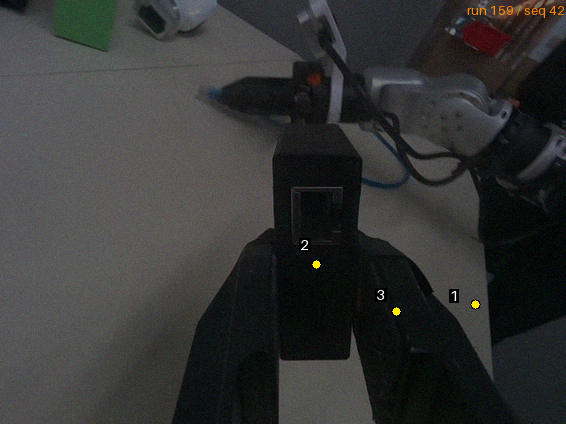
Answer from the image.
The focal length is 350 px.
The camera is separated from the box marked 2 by 8.2 cm.
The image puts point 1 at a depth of 29.9 cm.
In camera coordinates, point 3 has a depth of 6.3 cm.
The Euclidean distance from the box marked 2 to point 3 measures 2.4 cm.
